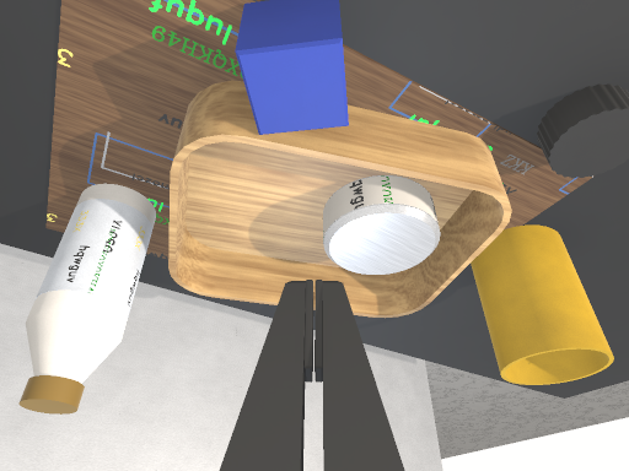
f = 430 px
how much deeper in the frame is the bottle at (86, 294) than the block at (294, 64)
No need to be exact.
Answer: Close to 7 cm.
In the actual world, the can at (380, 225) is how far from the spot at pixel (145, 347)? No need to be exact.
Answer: roughly 55 cm
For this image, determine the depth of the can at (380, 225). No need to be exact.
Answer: Estimated at 30 cm.
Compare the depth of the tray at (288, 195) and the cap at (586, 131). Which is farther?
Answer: The tray is the more distant one.
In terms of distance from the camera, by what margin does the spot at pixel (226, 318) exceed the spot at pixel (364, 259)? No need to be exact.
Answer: 49 cm more distance.
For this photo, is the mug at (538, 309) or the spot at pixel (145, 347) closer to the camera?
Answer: Going with the mug at (538, 309).
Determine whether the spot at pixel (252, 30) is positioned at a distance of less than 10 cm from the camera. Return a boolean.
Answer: false
